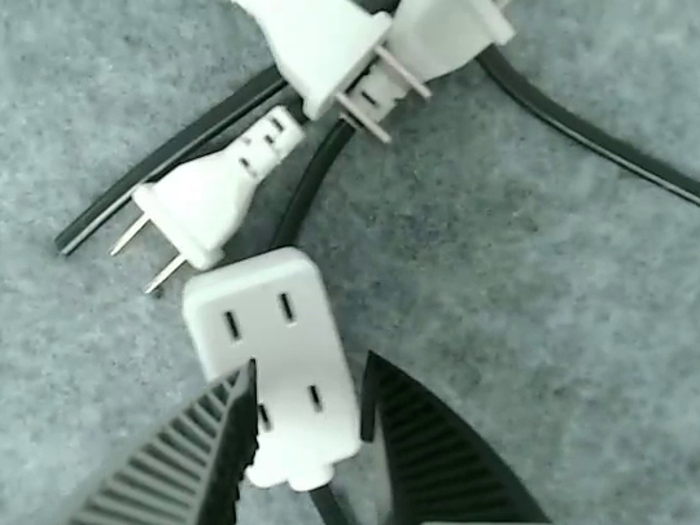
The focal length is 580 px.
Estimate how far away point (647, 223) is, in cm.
14.5
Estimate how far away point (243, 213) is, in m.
0.13
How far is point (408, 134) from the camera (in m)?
0.14
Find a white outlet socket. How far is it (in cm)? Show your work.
Location: (272, 361)
Edges: (240, 262), (315, 487)
Size in the image = √((315 − 240)² + (487 − 262)²) = 237 px
Physical size ≈ 5.1 cm
Distance = focal length × physical size ÷ size in the image = 580 × 5.1 ÷ 237 = 12.5 cm
